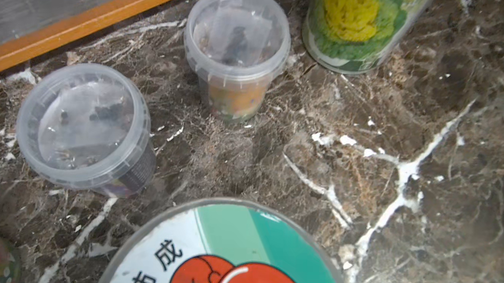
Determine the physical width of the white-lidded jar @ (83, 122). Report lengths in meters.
0.072
